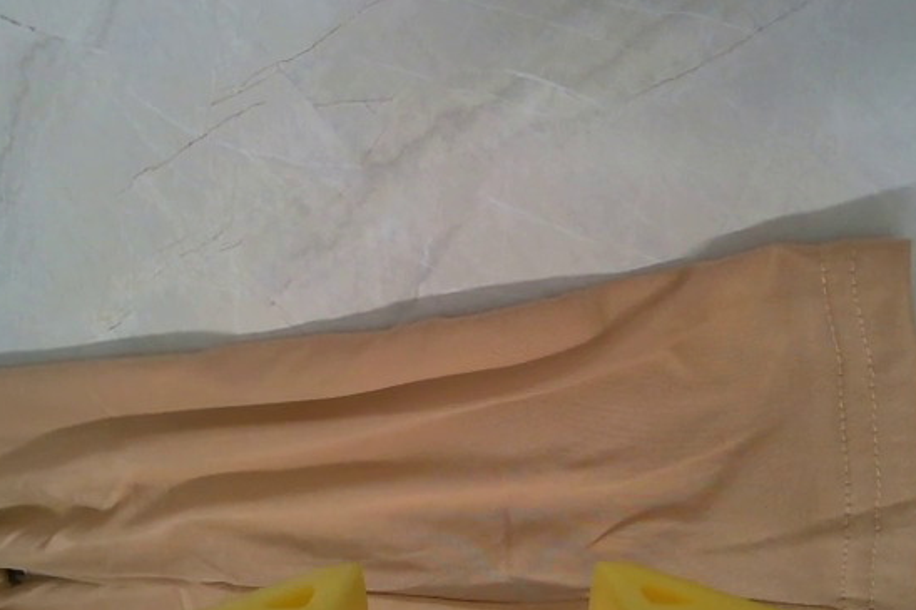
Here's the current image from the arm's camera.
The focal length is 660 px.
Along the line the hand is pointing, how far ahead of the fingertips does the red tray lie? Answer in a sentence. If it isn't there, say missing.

missing

Can you confirm the jaws are lined up with the stitched hem at 854,448 to within 0.05 m? Answer yes or no. If it isn't there, say missing.

no

